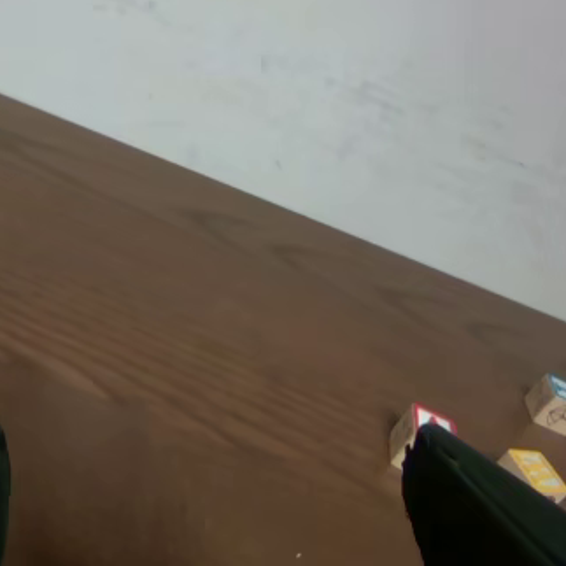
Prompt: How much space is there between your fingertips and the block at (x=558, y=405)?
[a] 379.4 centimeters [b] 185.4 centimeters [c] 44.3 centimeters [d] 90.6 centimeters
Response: c

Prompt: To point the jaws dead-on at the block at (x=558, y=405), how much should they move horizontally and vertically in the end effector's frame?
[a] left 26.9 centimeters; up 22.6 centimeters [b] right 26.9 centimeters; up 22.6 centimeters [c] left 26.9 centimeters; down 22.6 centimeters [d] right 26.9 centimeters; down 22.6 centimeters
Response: d

